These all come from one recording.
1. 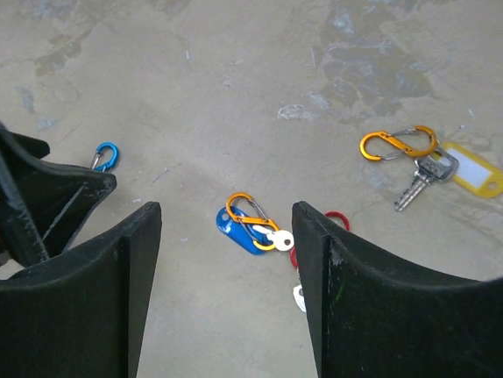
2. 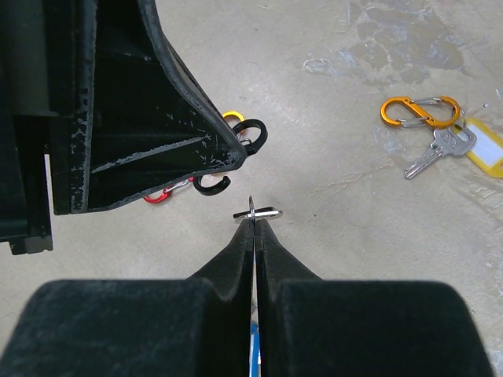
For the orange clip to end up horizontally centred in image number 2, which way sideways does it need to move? Left.
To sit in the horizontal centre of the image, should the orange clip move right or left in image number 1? Left.
